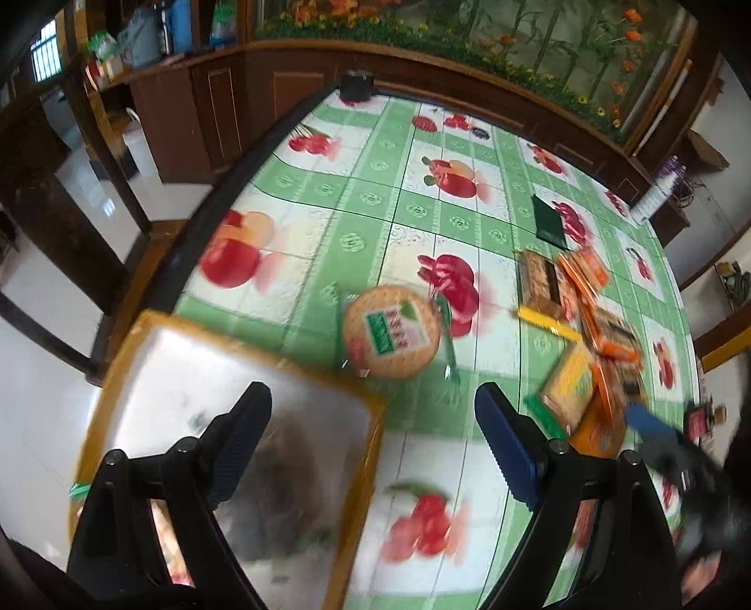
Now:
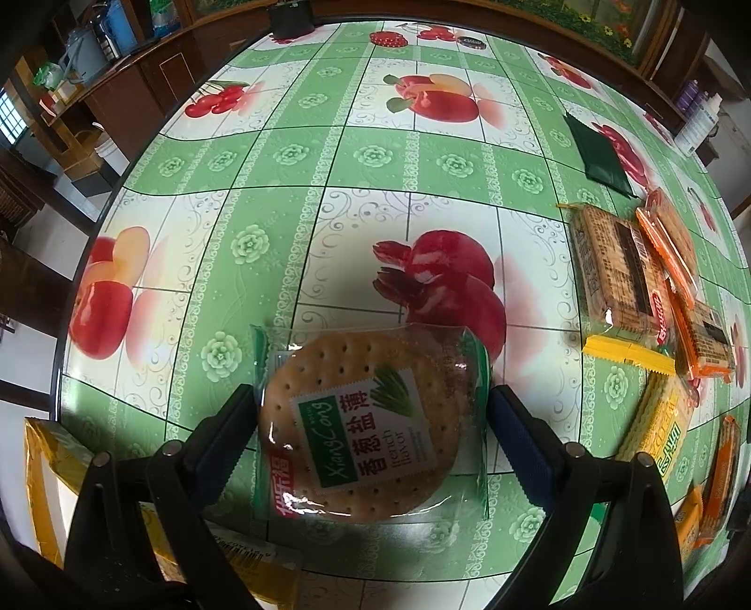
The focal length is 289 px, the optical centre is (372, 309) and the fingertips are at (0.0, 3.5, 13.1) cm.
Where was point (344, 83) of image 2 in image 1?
[398, 157]
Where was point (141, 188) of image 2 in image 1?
[263, 188]
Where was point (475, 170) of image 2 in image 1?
[469, 227]
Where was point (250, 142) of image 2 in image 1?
[343, 183]
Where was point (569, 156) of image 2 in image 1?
[527, 224]
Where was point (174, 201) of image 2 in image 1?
[292, 205]
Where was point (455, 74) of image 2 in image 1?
[466, 162]
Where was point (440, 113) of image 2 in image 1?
[453, 190]
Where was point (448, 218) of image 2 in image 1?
[453, 249]
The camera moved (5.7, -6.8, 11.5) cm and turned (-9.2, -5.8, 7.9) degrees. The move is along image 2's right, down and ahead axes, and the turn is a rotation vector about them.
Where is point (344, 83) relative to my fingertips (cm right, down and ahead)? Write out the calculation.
In image 1: (398, 157)
Lens distortion: too large to triangulate
Depth by eye ~ 18.1 cm
Right of the camera ~ -2.2 cm
Down from the camera ~ -18.3 cm
From the fingertips = (right, down, depth) - fingertips = (-2.2, -18.3, 18.1) - (0.0, 3.5, 13.1) = (-2.2, -21.8, 5.0) cm
Between the fingers? no
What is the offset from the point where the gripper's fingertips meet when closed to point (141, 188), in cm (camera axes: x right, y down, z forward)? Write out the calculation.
In image 1: (263, 188)
Lens distortion: too large to triangulate
Depth by eye ~ 14.4 cm
Right of the camera ~ -16.6 cm
Down from the camera ~ -8.7 cm
From the fingertips = (right, down, depth) - fingertips = (-16.6, -8.7, 14.4) - (0.0, 3.5, 13.1) = (-16.6, -12.2, 1.3) cm
Between the fingers? no
